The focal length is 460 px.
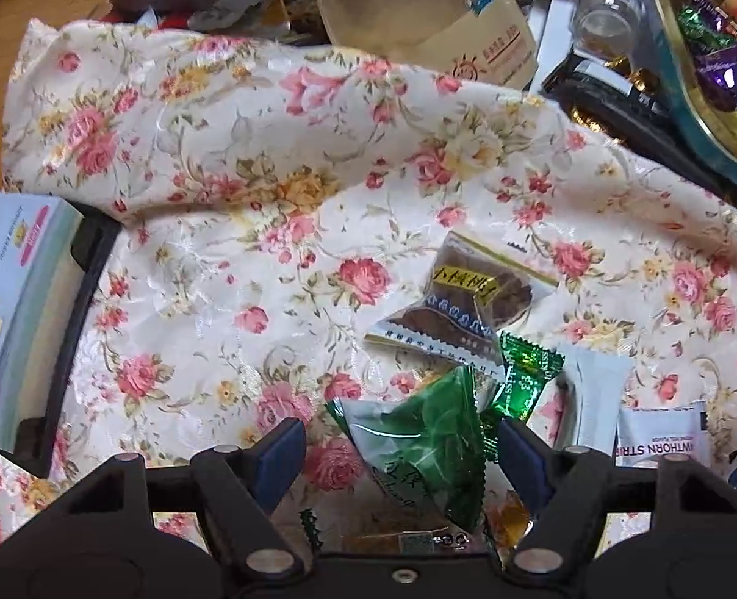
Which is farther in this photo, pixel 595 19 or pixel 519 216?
pixel 595 19

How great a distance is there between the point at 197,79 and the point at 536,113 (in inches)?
6.61

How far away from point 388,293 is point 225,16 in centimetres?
20.3

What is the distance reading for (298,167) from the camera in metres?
0.211

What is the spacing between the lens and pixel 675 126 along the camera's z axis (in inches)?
8.80

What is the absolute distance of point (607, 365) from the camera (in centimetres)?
19.4

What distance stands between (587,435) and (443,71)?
18.5 centimetres

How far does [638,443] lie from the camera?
18.2 cm

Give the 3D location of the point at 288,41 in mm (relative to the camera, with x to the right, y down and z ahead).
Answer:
(-47, -144, 224)

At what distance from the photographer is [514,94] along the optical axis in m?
0.198

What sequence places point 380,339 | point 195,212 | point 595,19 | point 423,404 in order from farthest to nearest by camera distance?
point 595,19 > point 195,212 > point 380,339 > point 423,404

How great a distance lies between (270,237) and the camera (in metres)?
0.233

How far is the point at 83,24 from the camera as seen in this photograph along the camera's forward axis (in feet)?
0.605

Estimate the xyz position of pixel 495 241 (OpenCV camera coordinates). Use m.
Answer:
(0.066, -0.031, 0.230)

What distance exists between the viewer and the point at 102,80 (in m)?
0.203

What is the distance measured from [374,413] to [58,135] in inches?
9.19

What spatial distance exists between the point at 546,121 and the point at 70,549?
0.791 feet

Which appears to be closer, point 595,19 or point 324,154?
point 324,154

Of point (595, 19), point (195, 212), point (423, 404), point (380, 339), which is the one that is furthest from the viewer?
point (595, 19)

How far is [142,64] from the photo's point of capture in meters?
0.201

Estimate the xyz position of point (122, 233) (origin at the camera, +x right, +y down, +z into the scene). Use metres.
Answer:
(-0.142, -0.039, 0.234)

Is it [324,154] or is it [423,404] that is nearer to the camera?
[423,404]

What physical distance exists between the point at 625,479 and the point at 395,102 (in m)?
0.173
